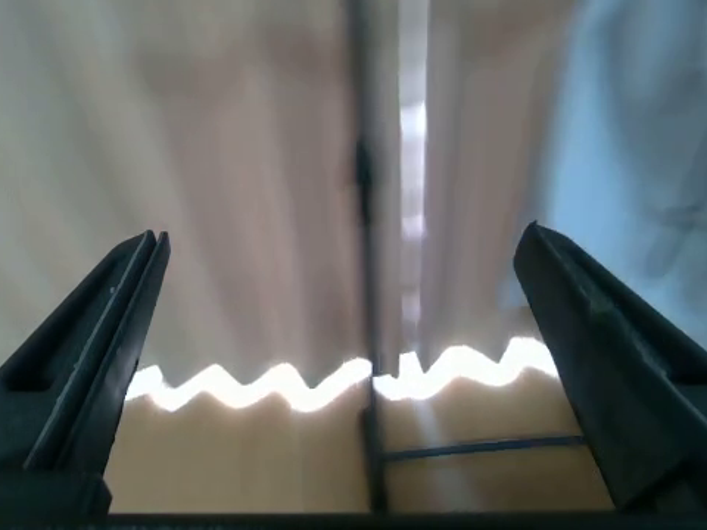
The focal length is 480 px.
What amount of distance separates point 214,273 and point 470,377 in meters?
0.676

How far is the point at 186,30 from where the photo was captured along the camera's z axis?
23.83 inches

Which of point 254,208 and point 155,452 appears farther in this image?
point 155,452

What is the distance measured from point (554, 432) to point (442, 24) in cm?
88.9

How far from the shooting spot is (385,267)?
36.98 inches

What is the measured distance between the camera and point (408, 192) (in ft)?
2.706

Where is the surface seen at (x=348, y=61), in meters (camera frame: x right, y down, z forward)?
(-0.009, -0.279, 0.656)

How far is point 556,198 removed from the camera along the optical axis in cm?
65.2

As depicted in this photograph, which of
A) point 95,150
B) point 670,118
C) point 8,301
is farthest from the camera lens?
point 8,301

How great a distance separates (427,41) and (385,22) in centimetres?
6.6

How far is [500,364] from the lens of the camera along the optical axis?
1.208 meters

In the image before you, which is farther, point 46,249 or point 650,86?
point 46,249

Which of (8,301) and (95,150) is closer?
(95,150)

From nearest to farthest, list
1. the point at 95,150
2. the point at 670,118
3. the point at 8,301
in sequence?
the point at 670,118
the point at 95,150
the point at 8,301

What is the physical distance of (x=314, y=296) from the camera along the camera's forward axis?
3.208 feet

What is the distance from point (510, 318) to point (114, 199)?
0.841 meters

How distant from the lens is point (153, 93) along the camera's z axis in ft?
2.160

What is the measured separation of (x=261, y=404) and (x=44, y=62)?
86.1 centimetres

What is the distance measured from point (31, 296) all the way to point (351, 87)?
0.784 m

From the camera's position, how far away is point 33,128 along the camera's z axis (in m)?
0.673

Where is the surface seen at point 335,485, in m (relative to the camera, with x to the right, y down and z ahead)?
(-0.042, 0.475, 1.028)

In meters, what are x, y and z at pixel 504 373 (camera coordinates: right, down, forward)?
(0.364, 0.265, 1.208)

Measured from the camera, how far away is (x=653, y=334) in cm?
12.1
